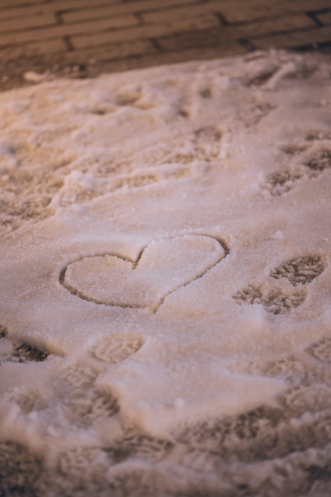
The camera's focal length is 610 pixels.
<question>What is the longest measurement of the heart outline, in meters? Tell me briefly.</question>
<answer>About 0.34 m, I think.</answer>
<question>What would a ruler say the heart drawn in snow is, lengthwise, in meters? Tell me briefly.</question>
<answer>close to 0.33 m</answer>
